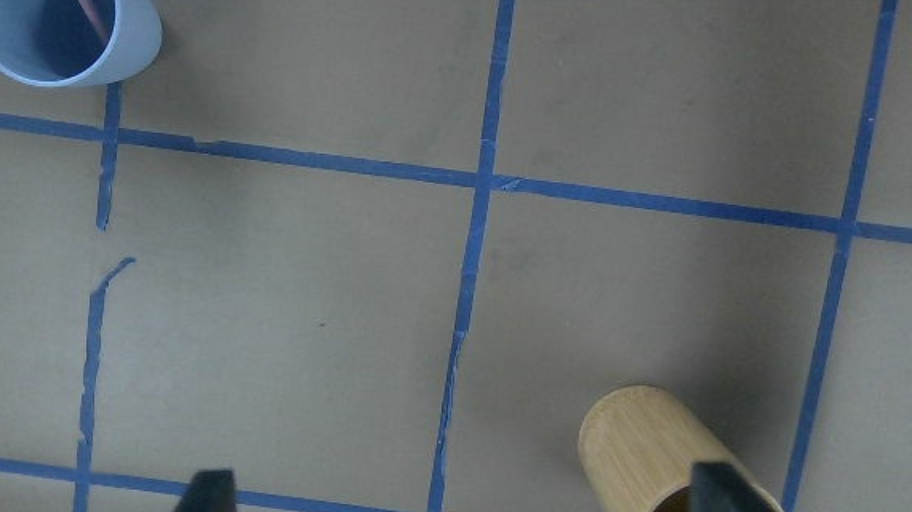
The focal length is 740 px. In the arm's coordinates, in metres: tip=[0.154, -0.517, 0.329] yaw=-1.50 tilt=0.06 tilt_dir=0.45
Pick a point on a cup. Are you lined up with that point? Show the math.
Cup: pixel (28, 21)
Where the gripper would land: (434, 270)
Offset right in the image: about -0.229 m
Offset up in the image: about 0.156 m
Image right, in the arm's axes = (cos(yaw), sin(yaw)) = (cos(-1.50), sin(-1.50)) = (0.071, -0.997)
Image up, in the arm's axes = (-sin(yaw), cos(yaw)) = (0.997, 0.071)
Move = offset right * image right + offset up * image up = -0.229 * (0.071, -0.997) + 0.156 * (0.997, 0.071) = (0.139, 0.239) m
New position = tip + move = (0.154, -0.517) + (0.139, 0.239) = (0.293, -0.278) m
Distance to move = sqrt(0.139^2 + 0.239^2) = 0.276 m
Lined up (within 0.02 m)? 0.276 >= 0.02, so no
